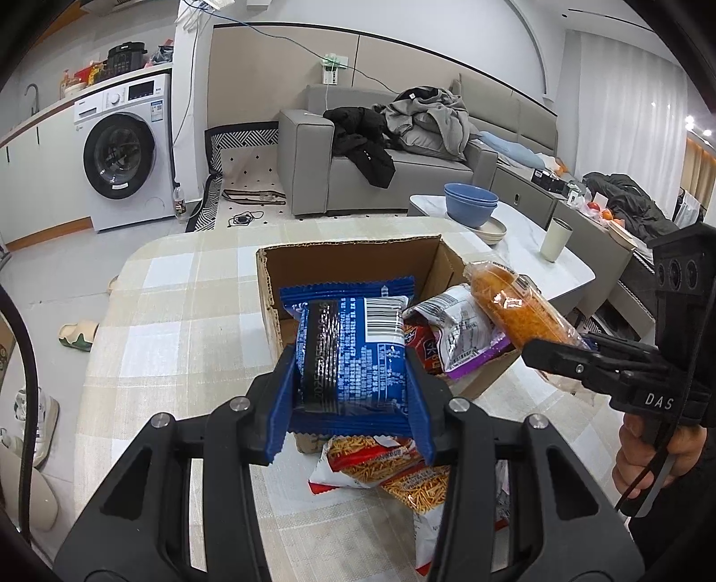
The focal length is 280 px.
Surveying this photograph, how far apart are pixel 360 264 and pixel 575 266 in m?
1.251

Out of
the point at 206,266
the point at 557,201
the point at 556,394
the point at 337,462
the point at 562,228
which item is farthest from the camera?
the point at 557,201

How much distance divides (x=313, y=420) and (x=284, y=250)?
22.3 cm

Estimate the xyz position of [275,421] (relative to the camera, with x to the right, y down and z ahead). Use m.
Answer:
(-0.022, 0.041, 0.072)

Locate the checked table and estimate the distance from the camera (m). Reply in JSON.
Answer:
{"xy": [179, 314], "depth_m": 0.389}

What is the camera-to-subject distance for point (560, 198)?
132.7 cm

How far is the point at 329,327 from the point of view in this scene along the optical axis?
113 mm

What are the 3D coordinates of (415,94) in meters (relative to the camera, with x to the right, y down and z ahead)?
(0.565, -1.648, 1.937)

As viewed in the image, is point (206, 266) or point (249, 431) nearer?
point (249, 431)

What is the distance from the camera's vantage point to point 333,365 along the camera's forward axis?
4.02 inches

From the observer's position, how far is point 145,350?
1.059ft

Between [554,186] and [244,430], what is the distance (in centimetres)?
204.9

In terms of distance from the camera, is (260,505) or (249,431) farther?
(260,505)

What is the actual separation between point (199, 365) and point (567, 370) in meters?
0.398

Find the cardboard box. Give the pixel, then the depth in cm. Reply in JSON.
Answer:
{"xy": [349, 255], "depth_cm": 31.8}

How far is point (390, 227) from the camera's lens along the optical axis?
0.633 metres

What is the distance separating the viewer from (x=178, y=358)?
1.072 feet

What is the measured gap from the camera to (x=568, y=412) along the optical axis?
25.7 cm

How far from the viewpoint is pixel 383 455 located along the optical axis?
0.188 metres
